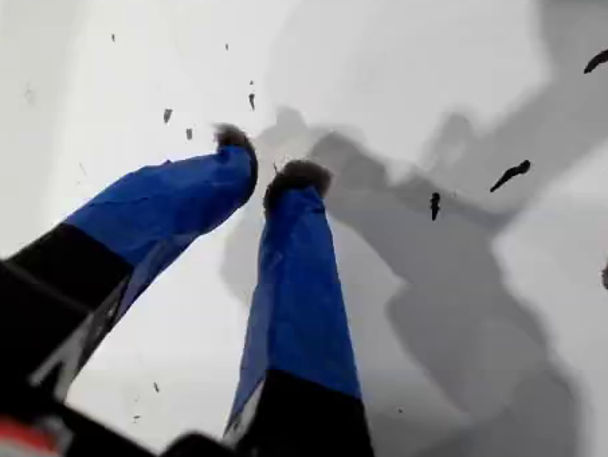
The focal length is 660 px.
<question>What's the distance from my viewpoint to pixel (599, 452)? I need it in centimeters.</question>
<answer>about 17.1 cm</answer>
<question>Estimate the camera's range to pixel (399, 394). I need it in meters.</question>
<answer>about 0.194 m</answer>
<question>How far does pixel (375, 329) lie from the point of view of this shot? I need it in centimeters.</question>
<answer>about 19.1 cm</answer>
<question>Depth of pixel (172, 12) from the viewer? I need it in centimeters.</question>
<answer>about 19.3 cm</answer>
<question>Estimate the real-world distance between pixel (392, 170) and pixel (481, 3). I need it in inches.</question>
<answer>about 1.8 in</answer>
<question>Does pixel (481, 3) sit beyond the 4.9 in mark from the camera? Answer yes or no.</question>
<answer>yes</answer>
